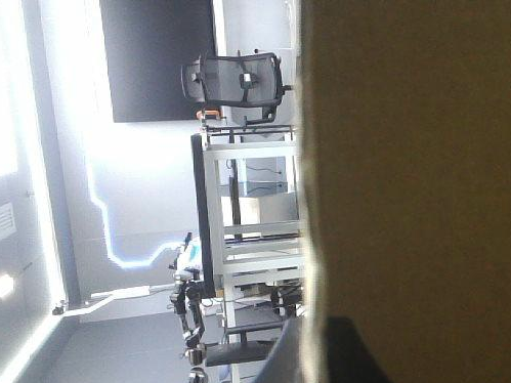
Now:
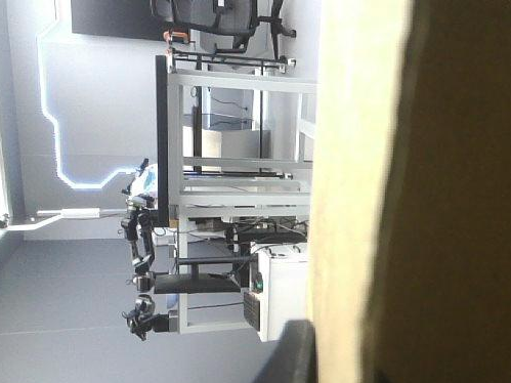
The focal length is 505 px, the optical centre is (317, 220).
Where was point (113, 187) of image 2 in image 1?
[160, 263]
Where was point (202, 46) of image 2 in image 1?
[233, 120]
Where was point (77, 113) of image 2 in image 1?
[122, 196]
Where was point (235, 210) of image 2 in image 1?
[278, 273]
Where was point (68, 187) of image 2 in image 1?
[118, 268]
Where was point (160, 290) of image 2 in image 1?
[211, 362]
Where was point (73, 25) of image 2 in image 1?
[114, 115]
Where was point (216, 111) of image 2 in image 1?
[252, 178]
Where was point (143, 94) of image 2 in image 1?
[182, 171]
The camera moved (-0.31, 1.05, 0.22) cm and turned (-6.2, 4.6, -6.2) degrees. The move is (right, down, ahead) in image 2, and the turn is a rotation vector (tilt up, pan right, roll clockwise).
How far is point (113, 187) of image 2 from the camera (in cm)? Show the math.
Match in image 1: (160, 263)
Lens distortion: small
Corrected for the turn = (160, 263) rotated by (6.2, -4.6, 6.2) degrees = (114, 189)
Parallax in y = 189 - 187 = 2 px, too small to triangulate
Estimated depth ~ 369.8 cm
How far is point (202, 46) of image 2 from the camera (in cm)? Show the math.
Match in image 1: (233, 120)
Lens distortion: small
Corrected for the turn = (233, 120) rotated by (6.2, -4.6, 6.2) degrees = (203, 48)
Parallax in y = 48 - 46 = 2 px, too small to triangulate
Estimated depth ~ 295.8 cm
